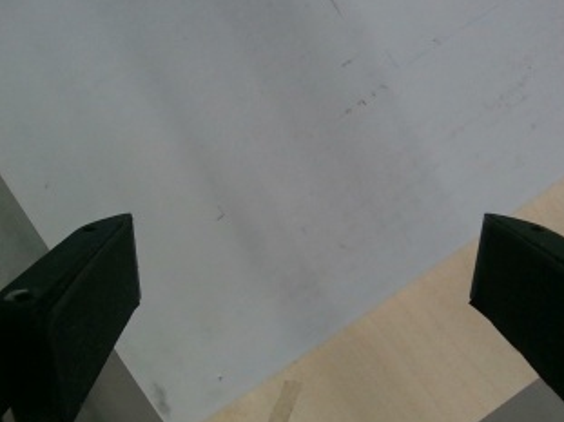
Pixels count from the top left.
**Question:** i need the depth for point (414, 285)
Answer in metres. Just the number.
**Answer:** 0.275

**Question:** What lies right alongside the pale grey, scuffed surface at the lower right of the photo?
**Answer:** A light wood-coloured surface lies next to it.

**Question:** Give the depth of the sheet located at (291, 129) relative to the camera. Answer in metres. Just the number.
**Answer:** 0.251

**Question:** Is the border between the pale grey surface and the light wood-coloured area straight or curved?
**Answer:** Straight

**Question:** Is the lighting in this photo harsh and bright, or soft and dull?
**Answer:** The lighting is soft and rather dull, with no harsh highlights.

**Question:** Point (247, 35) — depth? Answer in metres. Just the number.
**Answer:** 0.250

